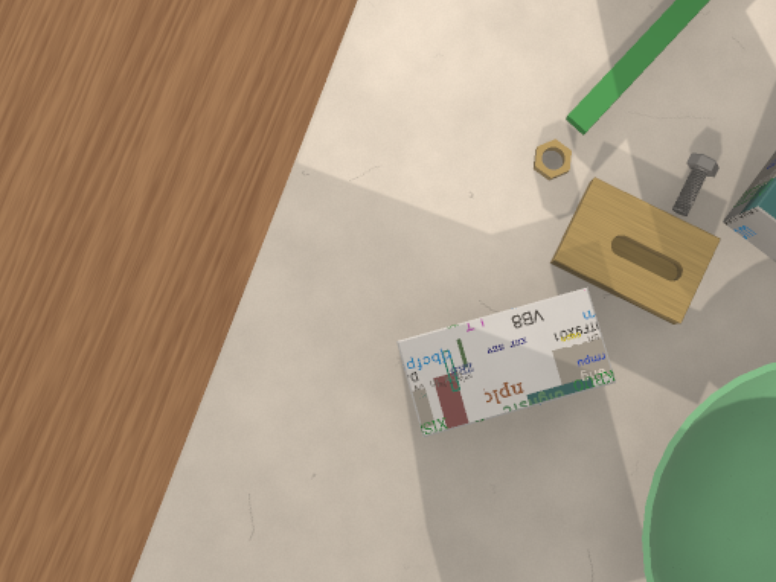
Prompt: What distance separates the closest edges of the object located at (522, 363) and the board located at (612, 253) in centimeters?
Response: 0.7 cm.

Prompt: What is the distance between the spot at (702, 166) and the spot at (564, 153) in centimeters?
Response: 6.3 cm.

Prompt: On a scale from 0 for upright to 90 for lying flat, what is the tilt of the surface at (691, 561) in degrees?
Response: 52 deg.

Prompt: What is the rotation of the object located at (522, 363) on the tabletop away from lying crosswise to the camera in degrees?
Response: 16 deg.

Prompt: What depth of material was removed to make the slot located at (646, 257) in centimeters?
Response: 1.0 cm.

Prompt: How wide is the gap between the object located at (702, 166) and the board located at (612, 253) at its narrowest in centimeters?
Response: 0.4 cm.

